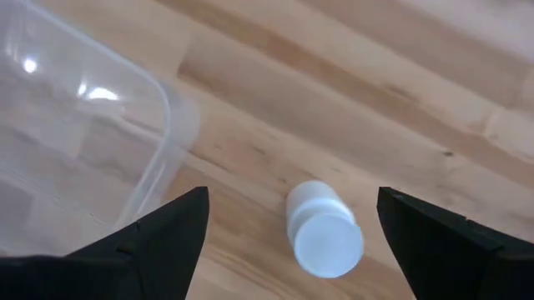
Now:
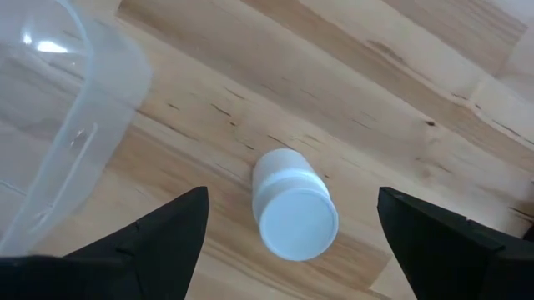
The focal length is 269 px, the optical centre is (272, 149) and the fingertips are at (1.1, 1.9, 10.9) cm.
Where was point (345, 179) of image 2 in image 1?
[369, 207]
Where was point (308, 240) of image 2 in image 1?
[336, 258]
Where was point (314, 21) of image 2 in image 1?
[334, 71]
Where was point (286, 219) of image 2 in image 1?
[317, 240]
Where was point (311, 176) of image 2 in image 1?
[338, 203]
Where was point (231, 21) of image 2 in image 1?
[266, 76]
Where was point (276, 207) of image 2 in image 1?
[308, 229]
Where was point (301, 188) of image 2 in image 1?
[329, 213]
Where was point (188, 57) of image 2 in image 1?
[230, 107]
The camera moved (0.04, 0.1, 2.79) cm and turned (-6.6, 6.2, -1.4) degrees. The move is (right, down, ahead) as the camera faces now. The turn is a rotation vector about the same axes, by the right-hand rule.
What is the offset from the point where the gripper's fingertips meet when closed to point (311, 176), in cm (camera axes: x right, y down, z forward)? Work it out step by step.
Same point in image 1: (338, 203)
Lens distortion: small
Without the rotation = (338, 203) rotated by (6.6, -6.2, 1.4) degrees = (306, 172)
Parallax in x = 306 - 311 = -5 px, too small to triangulate
Depth ≈ 13.7 cm
Right of the camera = (x - centre x) × depth / focal length = (311 - 272) × 13.7 / 269 = 2.0 cm
Down from the camera = (y - centre y) × depth / focal length = (176 - 149) × 13.7 / 269 = 1.4 cm
From the fingertips = (right, down, depth) - fingertips = (2.0, 1.4, 13.7) - (1.1, 1.9, 10.9) = (0.9, -0.5, 2.8) cm
If I closed now, would that point be between the fingertips? no
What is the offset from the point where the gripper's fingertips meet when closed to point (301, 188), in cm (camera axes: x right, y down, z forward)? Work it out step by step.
Same point in image 1: (329, 213)
Lens distortion: small
Without the rotation = (329, 213) rotated by (6.6, -6.2, 1.4) degrees = (297, 181)
Parallax in y = 181 - 188 = -7 px, too small to triangulate
Depth ≈ 11.5 cm
Right of the camera = (x - centre x) × depth / focal length = (301 - 272) × 11.5 / 269 = 1.2 cm
Down from the camera = (y - centre y) × depth / focal length = (188 - 149) × 11.5 / 269 = 1.7 cm
From the fingertips = (right, down, depth) - fingertips = (1.2, 1.7, 11.5) - (1.1, 1.9, 10.9) = (0.1, -0.2, 0.6) cm
If I closed now, would that point be between the fingertips? maybe
